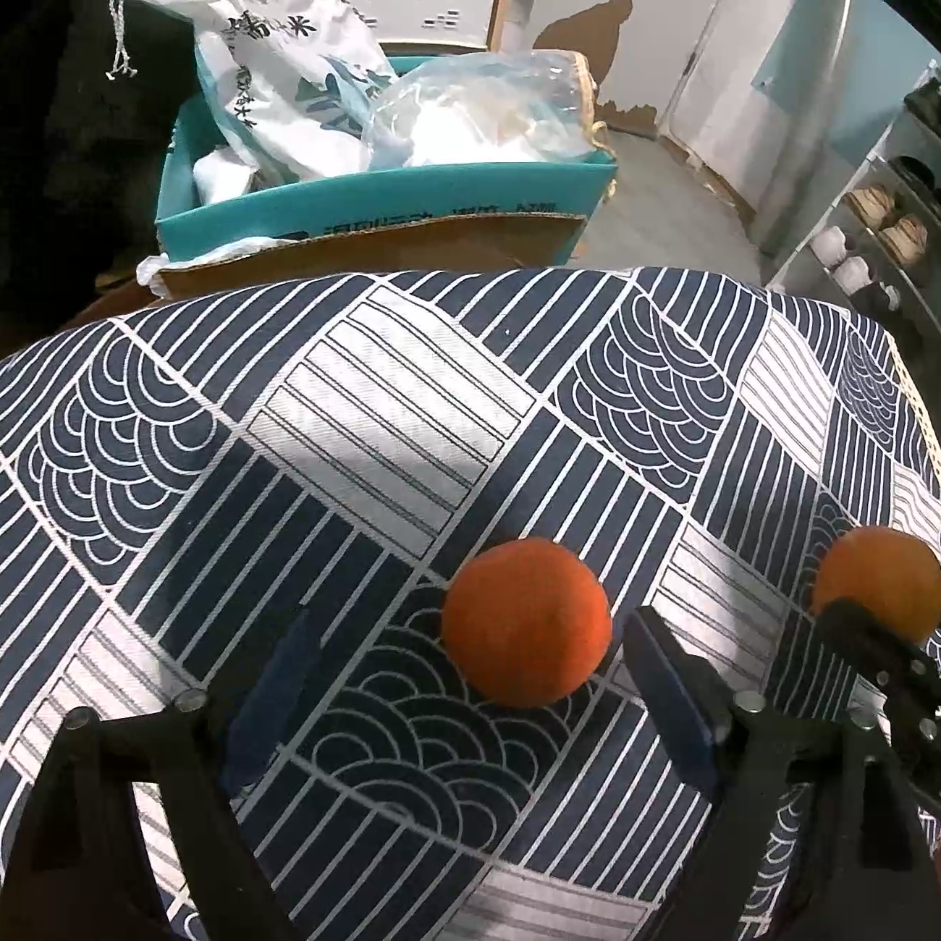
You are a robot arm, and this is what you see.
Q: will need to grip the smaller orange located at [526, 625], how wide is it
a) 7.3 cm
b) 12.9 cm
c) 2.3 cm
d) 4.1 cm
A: d) 4.1 cm
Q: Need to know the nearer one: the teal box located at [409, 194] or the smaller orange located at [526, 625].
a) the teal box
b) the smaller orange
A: b) the smaller orange
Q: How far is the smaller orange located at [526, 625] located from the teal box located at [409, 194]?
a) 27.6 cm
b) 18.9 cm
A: a) 27.6 cm
